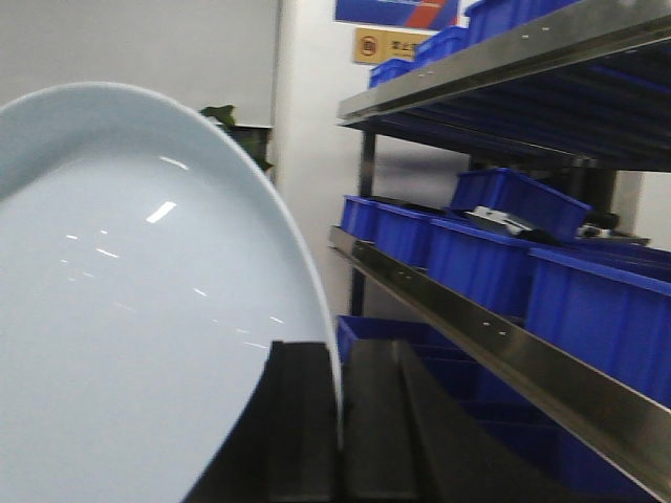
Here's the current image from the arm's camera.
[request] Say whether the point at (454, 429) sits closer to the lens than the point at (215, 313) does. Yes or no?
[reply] Yes
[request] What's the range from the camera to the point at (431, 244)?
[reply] 1405 mm
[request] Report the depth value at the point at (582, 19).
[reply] 885 mm
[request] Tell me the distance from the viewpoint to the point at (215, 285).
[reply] 171 mm
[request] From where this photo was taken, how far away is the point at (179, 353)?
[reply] 170 mm
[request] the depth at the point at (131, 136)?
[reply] 183 mm
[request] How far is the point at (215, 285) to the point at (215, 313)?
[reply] 9 mm
